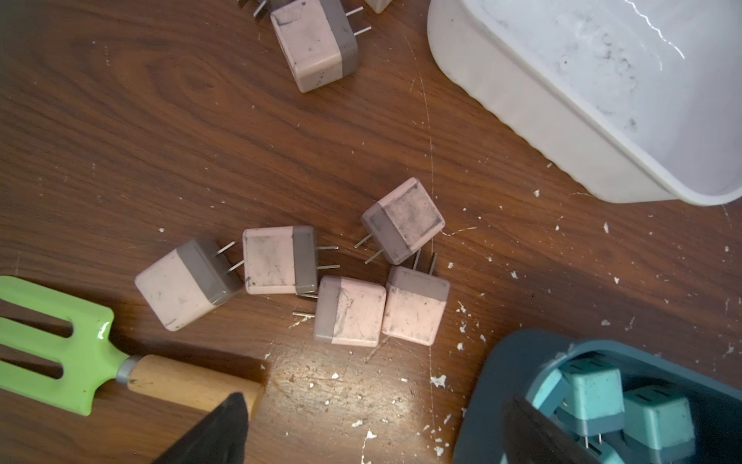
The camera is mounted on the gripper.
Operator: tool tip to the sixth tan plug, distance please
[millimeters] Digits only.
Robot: 183
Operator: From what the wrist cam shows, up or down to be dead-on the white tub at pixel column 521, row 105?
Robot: up
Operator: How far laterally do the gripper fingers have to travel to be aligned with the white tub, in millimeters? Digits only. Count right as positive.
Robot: 100
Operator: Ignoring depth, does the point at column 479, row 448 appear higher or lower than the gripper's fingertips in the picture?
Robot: lower
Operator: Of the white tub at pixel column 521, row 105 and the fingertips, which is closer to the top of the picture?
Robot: the white tub at pixel column 521, row 105
